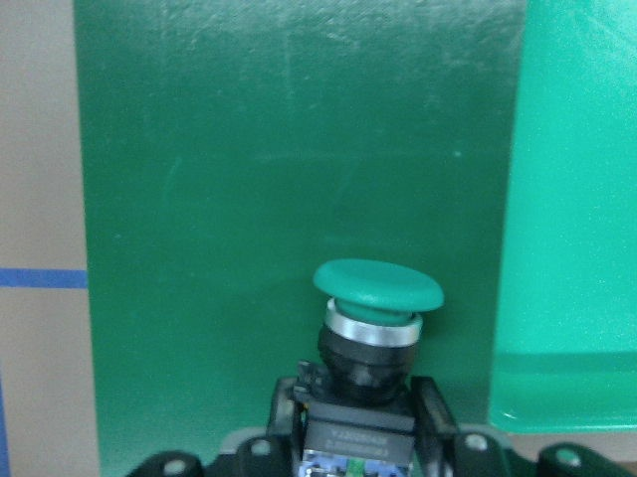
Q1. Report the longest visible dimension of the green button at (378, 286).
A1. Approximately 4.1 cm.

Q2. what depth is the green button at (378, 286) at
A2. Approximately 14.1 cm.

